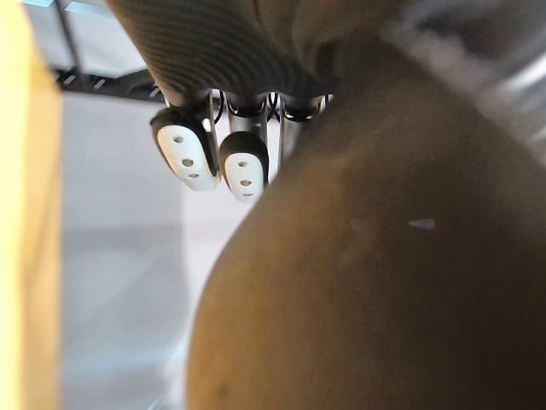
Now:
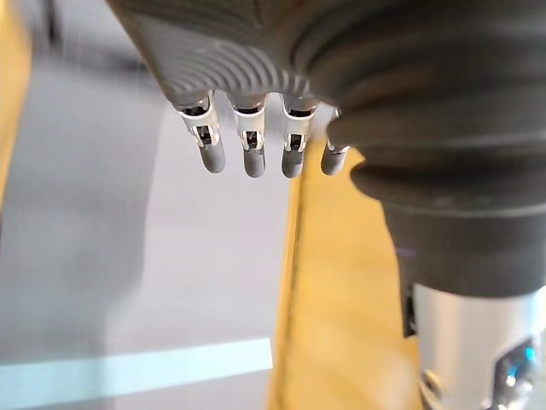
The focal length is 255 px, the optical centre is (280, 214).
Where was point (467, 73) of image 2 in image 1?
on the gripper
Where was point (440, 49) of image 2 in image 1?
on the gripper
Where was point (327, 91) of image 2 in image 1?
on the gripper
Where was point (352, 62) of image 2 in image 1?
on the gripper
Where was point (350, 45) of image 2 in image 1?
on the gripper
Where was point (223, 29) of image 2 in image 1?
on the gripper
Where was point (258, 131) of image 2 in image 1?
moved
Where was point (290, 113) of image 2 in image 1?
on the gripper
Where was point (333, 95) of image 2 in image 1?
on the gripper
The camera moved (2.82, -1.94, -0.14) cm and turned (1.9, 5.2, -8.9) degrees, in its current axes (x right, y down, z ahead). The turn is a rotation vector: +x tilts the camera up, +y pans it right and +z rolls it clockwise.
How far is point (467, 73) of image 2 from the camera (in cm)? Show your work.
Same point in image 1: it moves with the camera, so can't triangulate
Depth by eye ≈ 3.9 cm
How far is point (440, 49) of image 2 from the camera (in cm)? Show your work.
Same point in image 1: it moves with the camera, so can't triangulate
Depth by eye ≈ 3.9 cm
